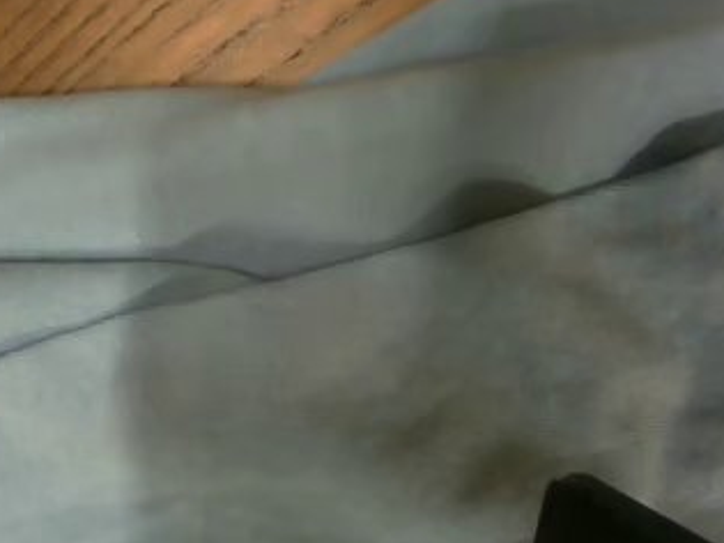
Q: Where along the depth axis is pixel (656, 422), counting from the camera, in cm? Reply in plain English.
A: From the viewpoint of this photo, pixel (656, 422) is 16.6 cm away.
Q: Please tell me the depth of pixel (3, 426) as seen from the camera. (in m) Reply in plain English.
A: Looking through the camera, pixel (3, 426) is about 0.171 m away.
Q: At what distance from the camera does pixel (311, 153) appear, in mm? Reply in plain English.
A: Pixel (311, 153) lies at roughly 153 mm from the camera.
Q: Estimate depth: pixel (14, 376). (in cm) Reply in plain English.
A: Pixel (14, 376) sits 16.7 cm from the camera.
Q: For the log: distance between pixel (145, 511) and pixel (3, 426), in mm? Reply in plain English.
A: The distance separating pixel (145, 511) and pixel (3, 426) is roughly 41 mm.
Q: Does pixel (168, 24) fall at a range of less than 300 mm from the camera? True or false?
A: true
